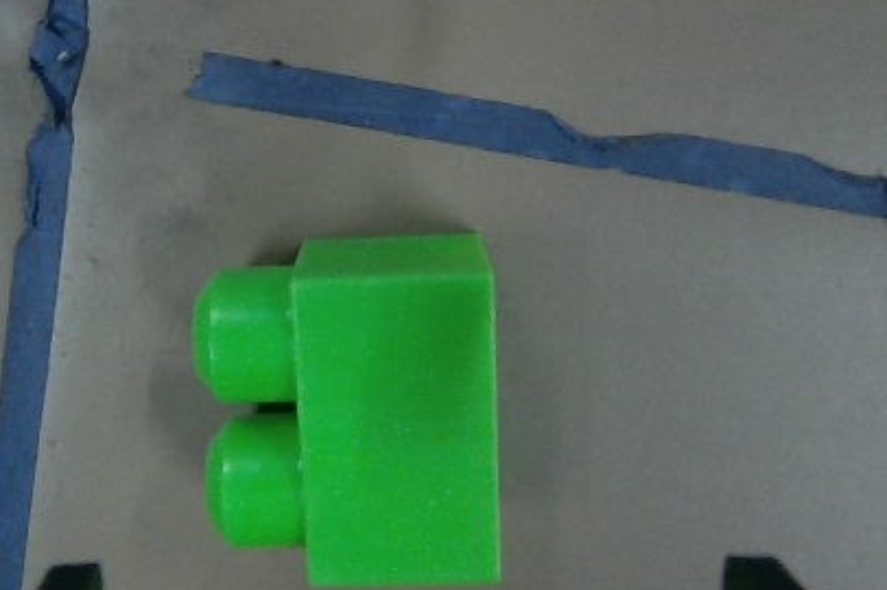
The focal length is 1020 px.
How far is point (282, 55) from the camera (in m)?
0.208
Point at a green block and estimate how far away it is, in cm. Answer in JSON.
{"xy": [368, 475], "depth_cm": 19.2}
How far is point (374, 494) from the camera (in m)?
0.193
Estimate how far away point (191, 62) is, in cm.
20.9
